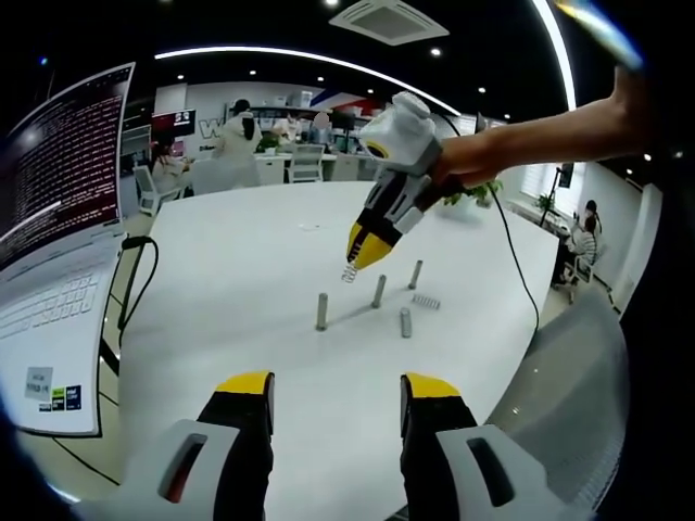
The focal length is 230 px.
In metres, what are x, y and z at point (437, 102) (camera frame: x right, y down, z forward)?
(2.455, -4.322, 4.367)

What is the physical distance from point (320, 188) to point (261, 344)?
37.46 inches

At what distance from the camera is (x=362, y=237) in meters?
0.272

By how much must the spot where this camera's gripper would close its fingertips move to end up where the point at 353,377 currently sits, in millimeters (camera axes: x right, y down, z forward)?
(10, 70, 139)

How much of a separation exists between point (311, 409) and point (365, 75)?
21.501 ft

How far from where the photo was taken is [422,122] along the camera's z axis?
0.175 m

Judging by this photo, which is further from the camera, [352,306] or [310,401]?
[352,306]

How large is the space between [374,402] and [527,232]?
1410 millimetres

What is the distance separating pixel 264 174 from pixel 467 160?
115.70 inches

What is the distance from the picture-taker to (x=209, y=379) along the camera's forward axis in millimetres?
217

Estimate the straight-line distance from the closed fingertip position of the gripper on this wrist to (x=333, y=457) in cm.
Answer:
13.2

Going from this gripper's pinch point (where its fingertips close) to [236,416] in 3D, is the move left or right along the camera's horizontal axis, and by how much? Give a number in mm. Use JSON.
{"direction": "left", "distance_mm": 40}

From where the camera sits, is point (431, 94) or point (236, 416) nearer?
point (236, 416)

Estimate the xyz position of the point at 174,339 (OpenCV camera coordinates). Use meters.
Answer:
(-0.238, 0.098, 0.253)

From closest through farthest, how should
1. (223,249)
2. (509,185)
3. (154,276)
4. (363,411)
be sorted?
1. (363,411)
2. (154,276)
3. (223,249)
4. (509,185)

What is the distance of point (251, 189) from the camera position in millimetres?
994

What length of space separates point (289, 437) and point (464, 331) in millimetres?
306

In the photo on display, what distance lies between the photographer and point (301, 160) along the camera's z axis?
2832 millimetres

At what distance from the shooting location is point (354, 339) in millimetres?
308

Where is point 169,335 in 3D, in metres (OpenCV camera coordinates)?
(-0.250, 0.096, 0.255)

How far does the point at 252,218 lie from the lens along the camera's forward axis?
0.657 m

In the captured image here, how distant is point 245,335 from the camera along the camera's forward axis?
28.7cm

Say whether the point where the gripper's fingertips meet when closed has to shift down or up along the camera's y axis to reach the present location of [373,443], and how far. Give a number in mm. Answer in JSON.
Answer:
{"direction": "down", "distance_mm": 117}

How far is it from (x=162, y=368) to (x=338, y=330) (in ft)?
0.836

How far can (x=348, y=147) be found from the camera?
156.64 inches

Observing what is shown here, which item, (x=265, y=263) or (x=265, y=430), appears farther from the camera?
(x=265, y=263)

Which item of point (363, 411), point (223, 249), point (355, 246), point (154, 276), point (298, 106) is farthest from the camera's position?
point (298, 106)
